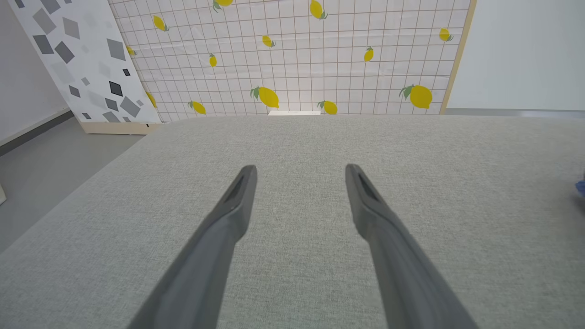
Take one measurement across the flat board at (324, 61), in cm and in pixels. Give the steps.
True size ≈ 126.7 cm
Endpoints: (132, 61), (458, 61)
Apparent size = 458 − 132 = 326 px
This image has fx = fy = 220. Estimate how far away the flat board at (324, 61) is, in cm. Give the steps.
Distance = focal length × true size / apparent size = 220 × 126.7 / 326 = 85.5 cm
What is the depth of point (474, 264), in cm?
16.4
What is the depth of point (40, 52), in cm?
99.3
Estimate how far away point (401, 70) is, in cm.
78.6
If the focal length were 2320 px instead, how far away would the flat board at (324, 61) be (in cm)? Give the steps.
Distance = focal length × true size / apparent size = 2320 × 126.7 / 326 = 901.7 cm
